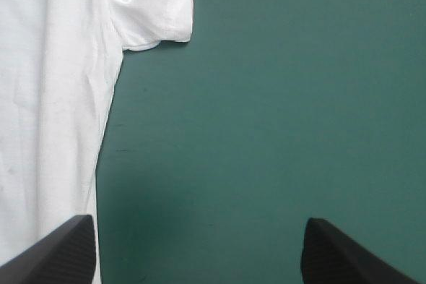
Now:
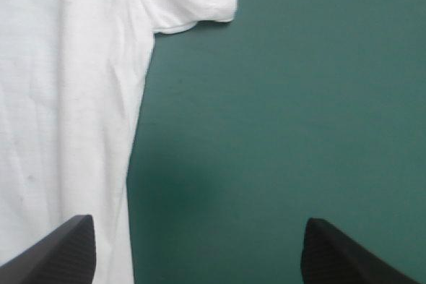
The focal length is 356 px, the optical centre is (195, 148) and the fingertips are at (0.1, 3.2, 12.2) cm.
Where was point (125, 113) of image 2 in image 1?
[96, 114]
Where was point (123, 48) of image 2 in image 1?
[96, 61]
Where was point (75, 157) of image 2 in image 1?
[51, 152]
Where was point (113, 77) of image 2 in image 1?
[87, 85]
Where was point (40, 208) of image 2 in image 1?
[18, 197]
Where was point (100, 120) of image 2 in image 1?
[75, 120]
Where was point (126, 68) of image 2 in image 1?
[98, 77]
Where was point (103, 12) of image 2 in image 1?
[80, 32]
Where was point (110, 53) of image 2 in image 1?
[85, 65]
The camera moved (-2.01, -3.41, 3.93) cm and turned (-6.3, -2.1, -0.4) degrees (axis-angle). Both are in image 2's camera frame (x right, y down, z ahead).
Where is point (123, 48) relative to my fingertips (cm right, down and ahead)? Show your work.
Same point in image 1: (96, 61)
Lens distortion: small
With the camera's turn undone = (96, 61) rotated by (6.3, 2.1, 0.4) degrees = (108, 19)
Disparity in y = 19 - 48 = -29 px
Pixels from centre = 19 - 148 = -129 px
Depth = (focal length * move down - pixels from centre * move ahead) / disparity = (356 * (-3.41) - (-129) * 3.93) / (-29) = (-1213.96 - (-506.97)) / (-29) = -706.99 / (-29) = 24.4 cm
Right of the camera = (x - centre x) * depth / focal length = (123 - 195) * 24.4 / 356 = -4.9 cm
Down from the camera = (y - centre y) * depth / focal length = (48 - 148) * 24.4 / 356 = -6.9 cm
From the fingertips = (right, down, depth) - fingertips = (-4.9, -6.9, 24.4) - (0.1, 3.2, 12.2) = (-5.0, -10.1, 12.2) cm
Between the fingers? no
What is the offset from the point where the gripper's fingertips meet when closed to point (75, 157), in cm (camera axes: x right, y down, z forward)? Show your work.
Same point in image 1: (51, 152)
Lens distortion: small
With the camera's turn undone = (51, 152) rotated by (6.3, 2.1, 0.4) degrees = (65, 112)
Disparity in y = 112 - 157 = -45 px
Pixels from centre = 112 - 148 = -36 px
Depth = (focal length * move down - pixels from centre * move ahead) / disparity = (356 * (-3.41) - (-36) * 3.93) / (-45) = (-1213.96 - (-141.48)) / (-45) = -1072.48 / (-45) = 23.8 cm
Right of the camera = (x - centre x) * depth / focal length = (75 - 195) * 23.8 / 356 = -8.0 cm
Down from the camera = (y - centre y) * depth / focal length = (157 - 148) * 23.8 / 356 = 0.6 cm
From the fingertips = (right, down, depth) - fingertips = (-8.0, 0.6, 23.8) - (0.1, 3.2, 12.2) = (-8.1, -2.6, 11.6) cm
Between the fingers? no
